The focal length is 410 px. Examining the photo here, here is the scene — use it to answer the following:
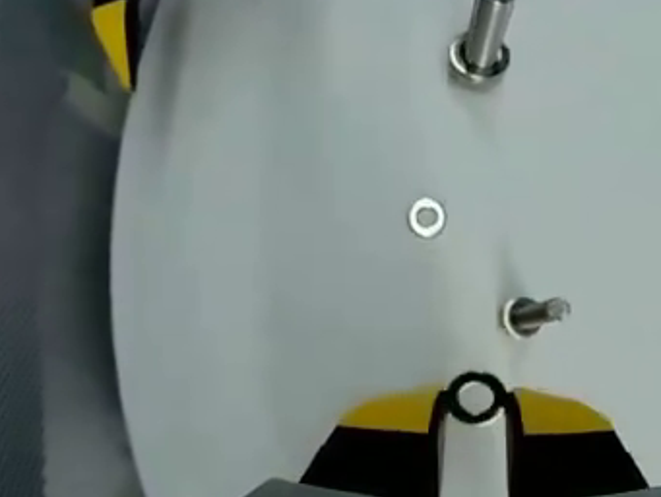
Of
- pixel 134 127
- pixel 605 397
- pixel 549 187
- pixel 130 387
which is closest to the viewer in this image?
pixel 605 397

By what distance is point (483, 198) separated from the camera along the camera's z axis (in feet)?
0.661

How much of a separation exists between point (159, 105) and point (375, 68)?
5.87 inches

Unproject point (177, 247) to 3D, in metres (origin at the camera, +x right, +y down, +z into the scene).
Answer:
(-0.090, 0.001, 0.229)

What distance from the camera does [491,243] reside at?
0.643ft

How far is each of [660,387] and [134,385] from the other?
297mm

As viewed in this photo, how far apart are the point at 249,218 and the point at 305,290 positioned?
1.99 inches

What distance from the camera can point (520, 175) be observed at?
0.200 meters

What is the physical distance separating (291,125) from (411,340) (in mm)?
136

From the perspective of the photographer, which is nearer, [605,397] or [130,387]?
[605,397]

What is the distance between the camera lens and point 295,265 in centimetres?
21.3

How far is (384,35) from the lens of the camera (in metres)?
0.236

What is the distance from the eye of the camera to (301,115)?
9.13 inches

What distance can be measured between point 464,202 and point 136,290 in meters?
0.196

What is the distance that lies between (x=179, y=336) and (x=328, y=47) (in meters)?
0.193

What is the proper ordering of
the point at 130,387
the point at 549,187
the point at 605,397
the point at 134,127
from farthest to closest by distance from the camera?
the point at 134,127 → the point at 130,387 → the point at 549,187 → the point at 605,397

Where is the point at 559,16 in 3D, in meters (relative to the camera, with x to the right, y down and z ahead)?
(0.148, -0.162, 0.218)

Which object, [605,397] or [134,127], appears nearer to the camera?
[605,397]

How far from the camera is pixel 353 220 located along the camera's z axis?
0.695 ft

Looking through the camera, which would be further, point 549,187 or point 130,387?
point 130,387

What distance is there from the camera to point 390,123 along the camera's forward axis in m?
0.220

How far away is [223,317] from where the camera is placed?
215 millimetres

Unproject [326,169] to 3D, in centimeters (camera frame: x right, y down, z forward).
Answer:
(-0.3, -4.2, 22.1)
